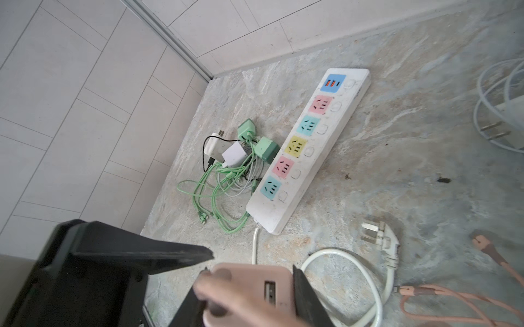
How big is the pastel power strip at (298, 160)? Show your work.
True span ≈ 30.0 cm
Edge pixels: (260, 224), (353, 69)
Span in pixels = √((353 - 260)² + (224 - 69)²) = 181 px
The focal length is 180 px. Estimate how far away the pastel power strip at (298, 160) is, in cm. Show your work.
Distance from the camera = focal length · true span / span in pixels = 180 · 30.0 / 181 = 29.8 cm
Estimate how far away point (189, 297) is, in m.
0.073
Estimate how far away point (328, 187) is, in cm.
30.5
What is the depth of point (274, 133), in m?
0.423
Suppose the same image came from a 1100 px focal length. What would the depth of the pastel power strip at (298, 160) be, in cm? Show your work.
Distance from the camera = focal length · true span / span in pixels = 1100 · 30.0 / 181 = 182.3 cm
